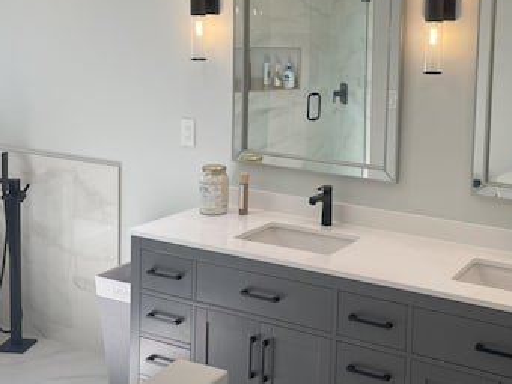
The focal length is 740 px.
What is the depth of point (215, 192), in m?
3.336
